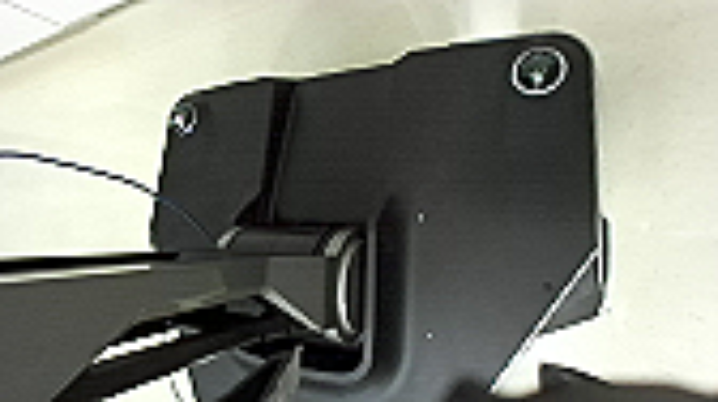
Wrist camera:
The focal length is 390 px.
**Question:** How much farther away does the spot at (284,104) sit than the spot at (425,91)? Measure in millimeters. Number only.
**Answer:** 136

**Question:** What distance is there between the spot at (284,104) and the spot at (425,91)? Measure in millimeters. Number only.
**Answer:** 238

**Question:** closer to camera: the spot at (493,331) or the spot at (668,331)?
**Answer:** spot at (493,331)

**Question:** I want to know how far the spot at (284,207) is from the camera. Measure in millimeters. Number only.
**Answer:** 571

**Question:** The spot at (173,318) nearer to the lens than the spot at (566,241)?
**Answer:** yes

